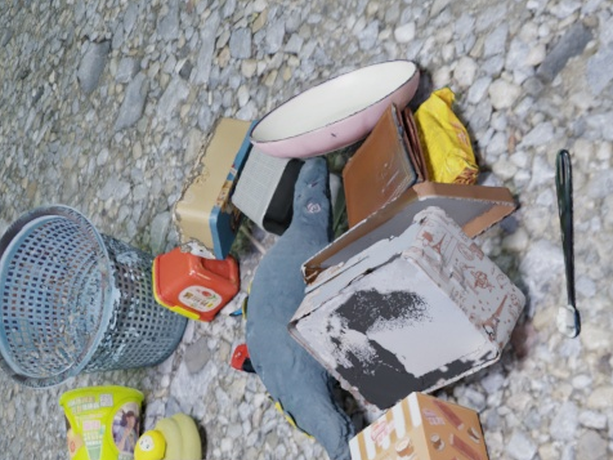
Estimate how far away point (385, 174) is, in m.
1.157
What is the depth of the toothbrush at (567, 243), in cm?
100.9
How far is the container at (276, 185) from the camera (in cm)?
133.6
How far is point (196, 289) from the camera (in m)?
1.421
